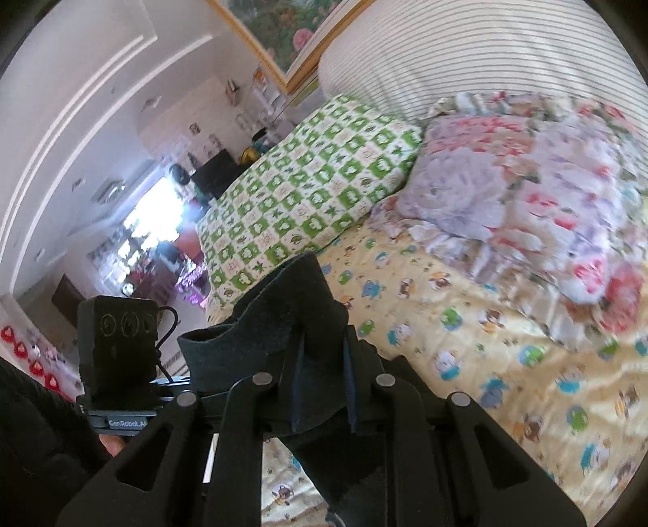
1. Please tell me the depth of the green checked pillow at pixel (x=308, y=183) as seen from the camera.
0.52 meters from the camera.
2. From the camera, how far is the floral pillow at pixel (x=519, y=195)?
Estimated at 0.21 meters.
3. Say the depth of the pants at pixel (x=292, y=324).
0.12 meters from the camera.
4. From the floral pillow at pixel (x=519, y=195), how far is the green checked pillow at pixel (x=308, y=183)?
I get 0.42 meters.
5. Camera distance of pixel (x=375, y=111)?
Around 0.48 meters.
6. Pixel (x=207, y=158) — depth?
Close to 2.64 meters.
